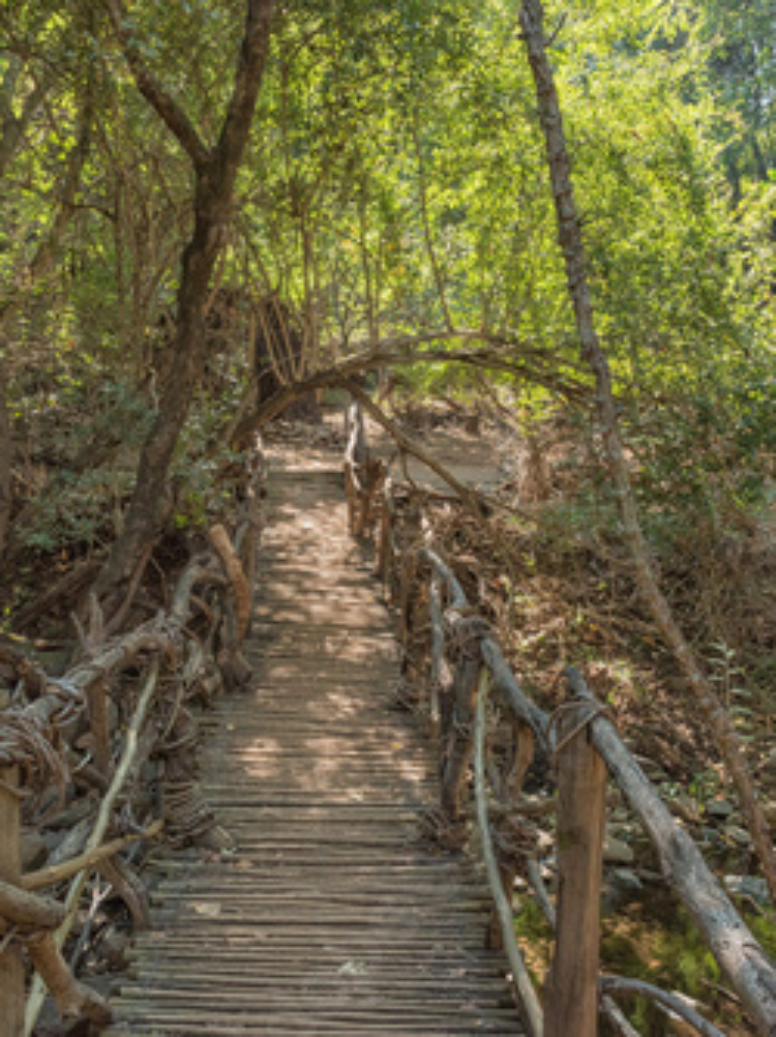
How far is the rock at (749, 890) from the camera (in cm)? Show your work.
Opposite edges: (721, 881), (769, 895)
Real size ≈ 35.8 cm
Size in the image = sqrt((769 - 721)^2 + (895 - 881)^2) = 50 px
Focal length ≈ 870 px
Distance from the camera = focal length * real size / size in the image = 870 * 35.8 / 50 = 622.9 cm
